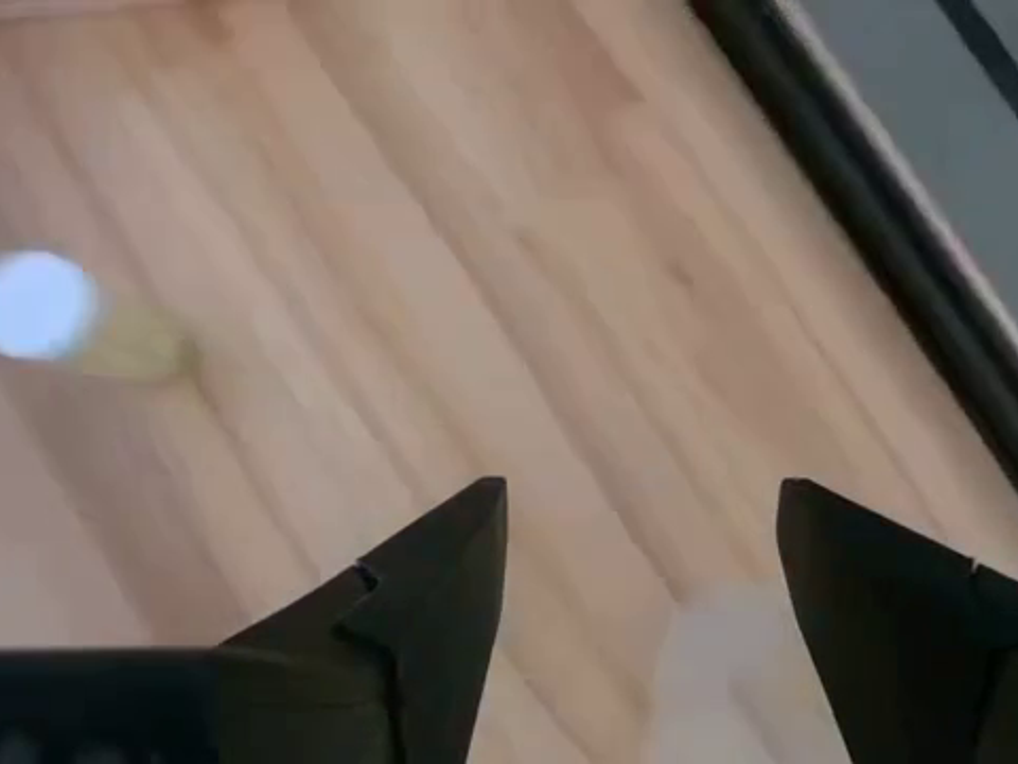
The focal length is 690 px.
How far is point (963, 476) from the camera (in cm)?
25.9
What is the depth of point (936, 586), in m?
0.069
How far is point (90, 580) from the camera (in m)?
0.215
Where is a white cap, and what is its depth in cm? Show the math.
Location: (32, 298)
Edge pixels: (33, 251), (33, 359)
Span in the image = 359 - 251 = 108 px
Physical span ≈ 2.7 cm
Distance from the camera = focal length · physical span / span in the image = 690 · 2.7 / 108 = 17.3 cm
